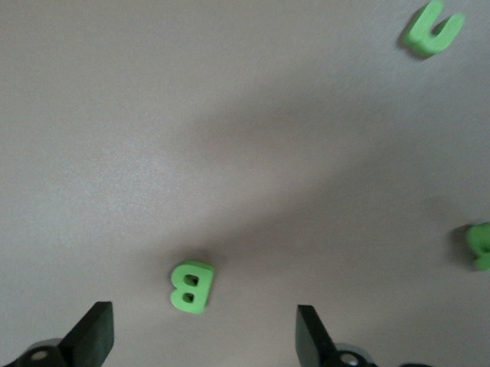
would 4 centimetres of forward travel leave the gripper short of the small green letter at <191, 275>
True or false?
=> true
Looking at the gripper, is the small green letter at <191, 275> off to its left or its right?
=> left
